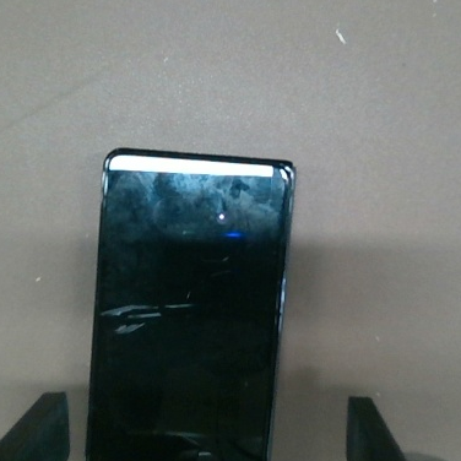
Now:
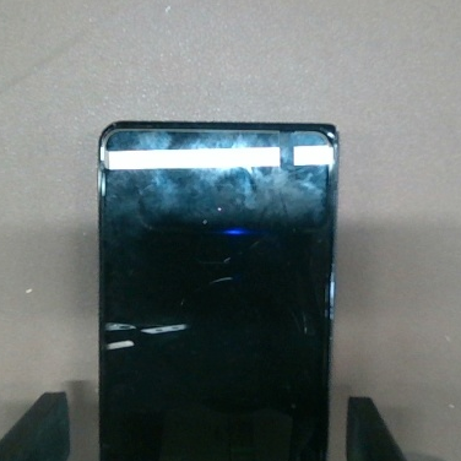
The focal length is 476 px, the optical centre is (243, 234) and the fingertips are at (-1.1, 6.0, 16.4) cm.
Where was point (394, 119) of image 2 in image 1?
[342, 158]
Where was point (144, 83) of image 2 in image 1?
[143, 117]
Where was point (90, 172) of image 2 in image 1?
[94, 186]
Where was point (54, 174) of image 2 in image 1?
[65, 186]
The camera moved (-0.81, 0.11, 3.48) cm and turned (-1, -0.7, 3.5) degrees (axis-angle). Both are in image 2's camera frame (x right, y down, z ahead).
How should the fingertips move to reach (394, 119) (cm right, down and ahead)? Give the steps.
In image 1: (342, 158)
Lens distortion: small
Without the rotation = (342, 158) rotated by (1, 0.7, -3.5) degrees = (343, 143)
Shift in x = 343 - 394 = -51 px
Pixels from centre = 343 - 243 = 100 px
Depth = (focal length * move right - pixels from centre * move ahead) / shift = (476 * (-0.81) - 100 * 3.48) / (-51) = (-385.56 - 348) / (-51) = -733.56 / (-51) = 14.4 cm
Right of the camera = (x - centre x) * depth / focal length = (394 - 243) * 14.4 / 476 = 4.6 cm
Down from the camera = (y - centre y) * depth / focal length = (119 - 234) * 14.4 / 476 = -3.5 cm
Offset = (right, down, depth) - fingertips = (4.6, -3.5, 14.4) - (-1.1, 6.0, 16.4) = (5.7, -9.5, -2.0) cm
Between the fingers? no
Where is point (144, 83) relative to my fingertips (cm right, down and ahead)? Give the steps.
In image 1: (143, 117)
Lens distortion: small
Without the rotation = (143, 117) rotated by (1, 0.7, -3.5) degrees = (141, 115)
Shift in y = 115 - 83 = 32 px
Pixels from centre = 115 - 234 = -119 px
Depth = (focal length * move down - pixels from centre * move ahead) / shift = (476 * 0.11 - (-119) * 3.48) / 32 = (52.36 - (-414.12)) / 32 = 466.48 / 32 = 14.6 cm
Right of the camera = (x - centre x) * depth / focal length = (144 - 243) * 14.6 / 476 = -3.0 cm
Down from the camera = (y - centre y) * depth / focal length = (83 - 234) * 14.6 / 476 = -4.6 cm
Offset = (right, down, depth) - fingertips = (-3.0, -4.6, 14.6) - (-1.1, 6.0, 16.4) = (-1.9, -10.6, -1.8) cm
Between the fingers? no
